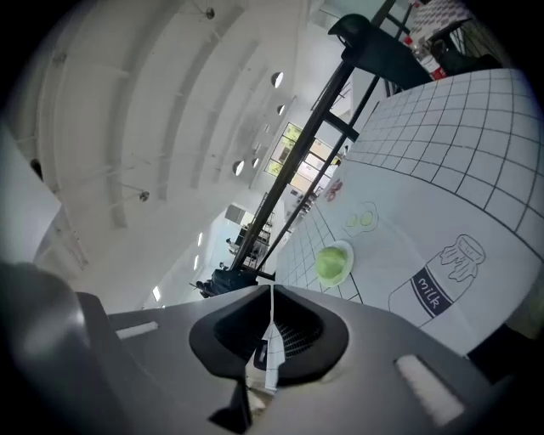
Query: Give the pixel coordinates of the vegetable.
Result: 331,263
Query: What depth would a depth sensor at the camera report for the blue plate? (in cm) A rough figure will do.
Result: There isn't a blue plate in this view.
